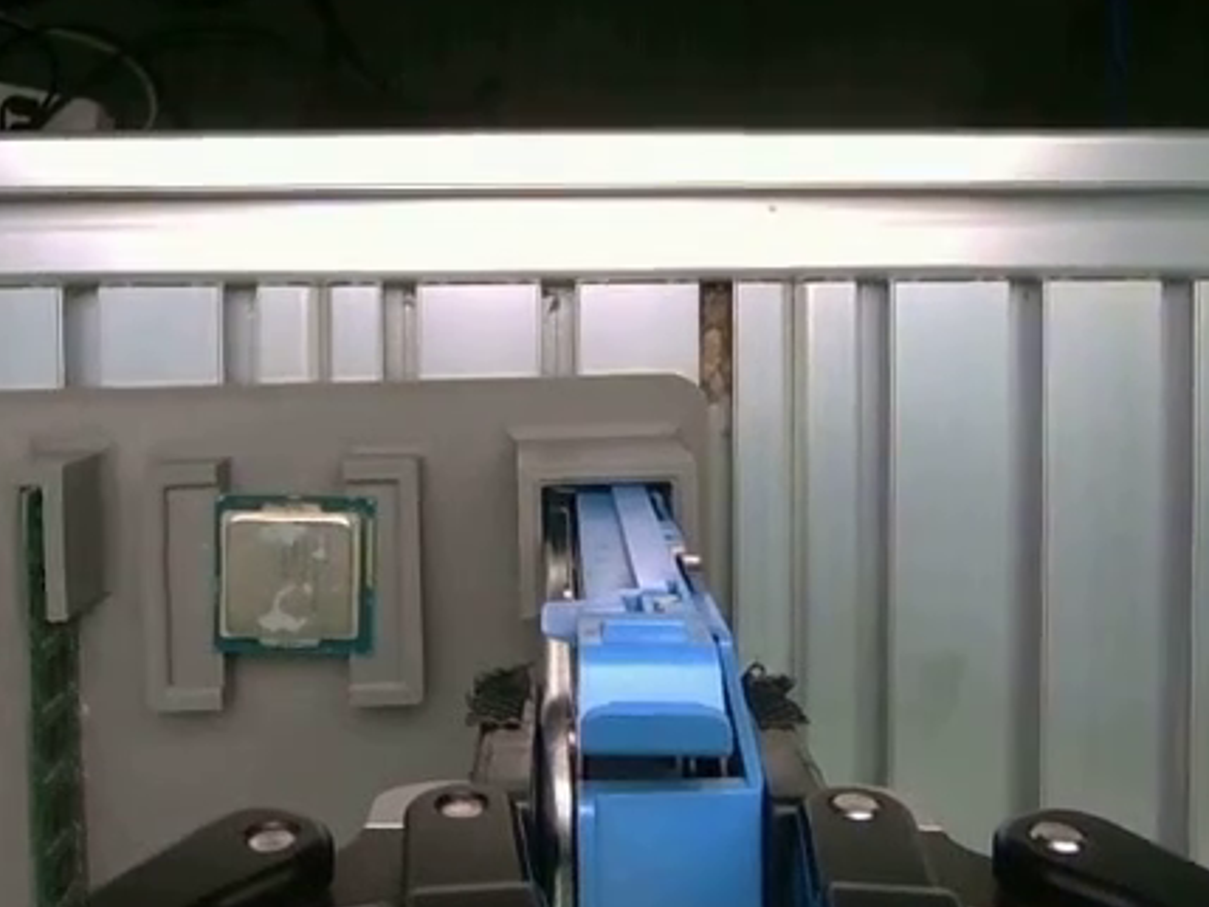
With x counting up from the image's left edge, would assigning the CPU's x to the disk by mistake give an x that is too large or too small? too small
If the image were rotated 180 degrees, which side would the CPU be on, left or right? right
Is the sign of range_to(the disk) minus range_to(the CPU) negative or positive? negative
